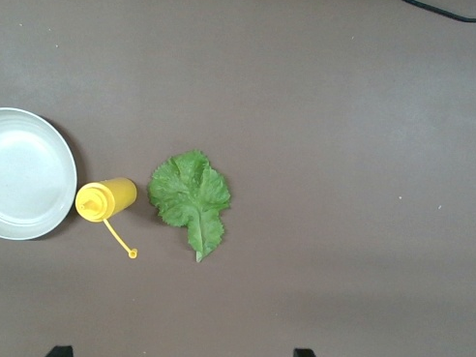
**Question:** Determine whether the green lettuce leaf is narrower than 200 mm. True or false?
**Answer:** True

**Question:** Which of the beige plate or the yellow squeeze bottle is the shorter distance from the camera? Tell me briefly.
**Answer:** Closer: the yellow squeeze bottle

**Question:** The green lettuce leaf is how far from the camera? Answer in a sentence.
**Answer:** It's about 570 mm away.

